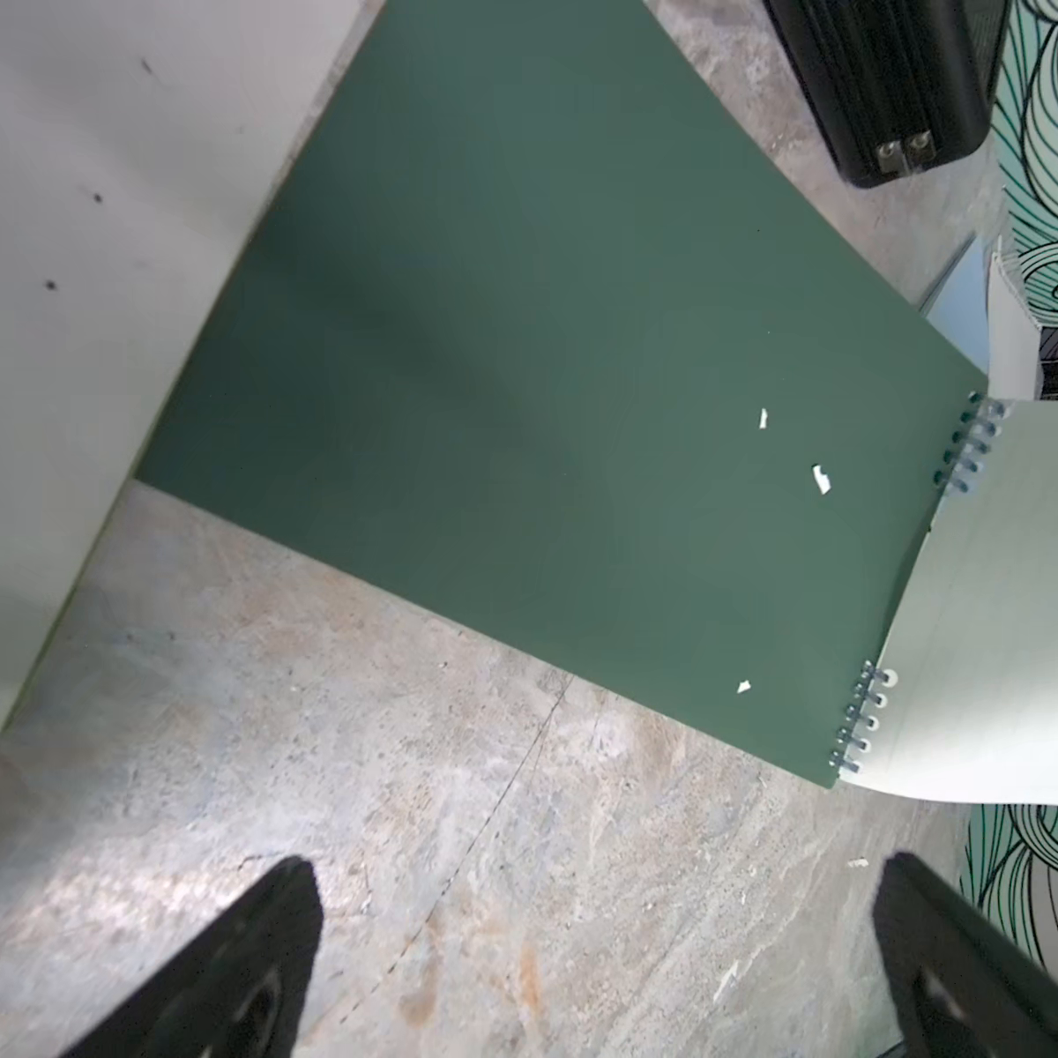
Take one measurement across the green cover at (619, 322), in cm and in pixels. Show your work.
Physical size ~ 19.8 cm
Endpoints: (482, 631), (718, 103)
Size in pixels = sqrt((718 - 482)**2 + (631 - 103)**2) = 578 px
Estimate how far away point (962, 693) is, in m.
0.278
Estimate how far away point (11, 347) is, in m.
0.095
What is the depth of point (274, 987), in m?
0.082
